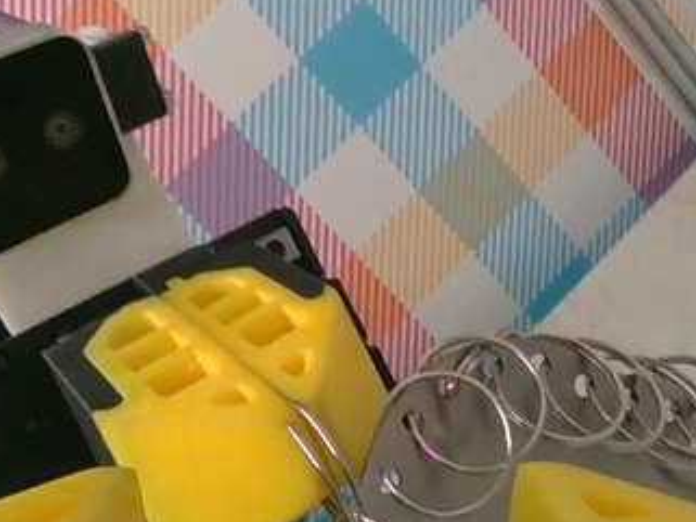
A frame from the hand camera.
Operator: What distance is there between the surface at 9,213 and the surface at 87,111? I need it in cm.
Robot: Around 2.8 centimeters, point to point.
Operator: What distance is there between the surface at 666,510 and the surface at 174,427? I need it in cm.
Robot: Around 8.2 centimeters, point to point.
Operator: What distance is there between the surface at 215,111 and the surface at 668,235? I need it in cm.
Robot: Around 43.1 centimeters, point to point.
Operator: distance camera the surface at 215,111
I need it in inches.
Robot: It's roughly 30.6 inches from the lens.
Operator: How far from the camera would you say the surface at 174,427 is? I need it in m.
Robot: 0.139 meters or so.
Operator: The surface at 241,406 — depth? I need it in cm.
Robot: I'd say 13.8 centimeters.
